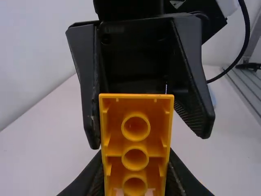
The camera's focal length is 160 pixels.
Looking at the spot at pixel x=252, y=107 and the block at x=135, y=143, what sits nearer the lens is the block at x=135, y=143.
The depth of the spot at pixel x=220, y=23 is 188 millimetres.
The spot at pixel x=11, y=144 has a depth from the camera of 354 millimetres.
